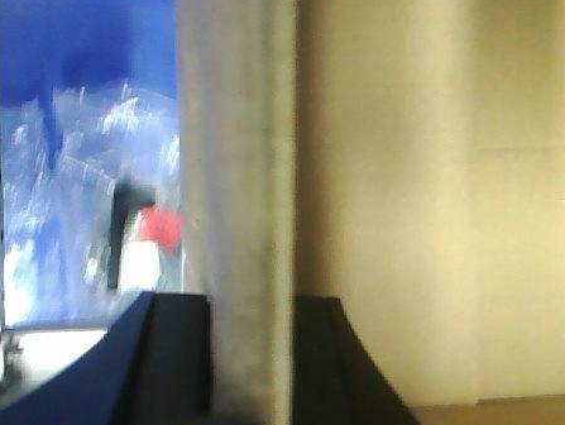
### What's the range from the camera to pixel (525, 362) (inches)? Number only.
13.4

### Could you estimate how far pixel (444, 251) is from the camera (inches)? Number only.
12.7

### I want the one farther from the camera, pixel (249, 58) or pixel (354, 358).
pixel (354, 358)

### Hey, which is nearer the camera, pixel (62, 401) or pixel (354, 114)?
pixel (62, 401)

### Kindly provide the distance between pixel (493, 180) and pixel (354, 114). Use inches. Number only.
3.1

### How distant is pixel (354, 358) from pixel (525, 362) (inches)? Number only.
10.7

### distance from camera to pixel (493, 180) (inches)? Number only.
12.9

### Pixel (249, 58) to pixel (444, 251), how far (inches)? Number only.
10.4

